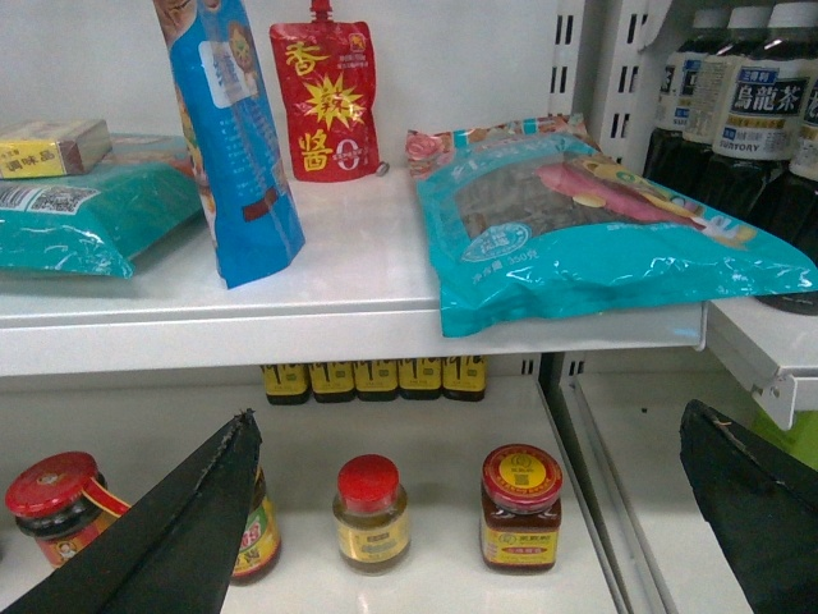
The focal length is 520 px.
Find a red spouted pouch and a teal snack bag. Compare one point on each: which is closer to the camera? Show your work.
Red spouted pouch: at (325, 56), depth ≈ 50.1 cm
Teal snack bag: at (225, 114), depth ≈ 28.4 cm
Comparison: 28.4 < 50.1
Closer to the camera: teal snack bag
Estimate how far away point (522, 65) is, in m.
0.56
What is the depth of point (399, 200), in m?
0.48
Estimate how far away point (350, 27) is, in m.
0.50
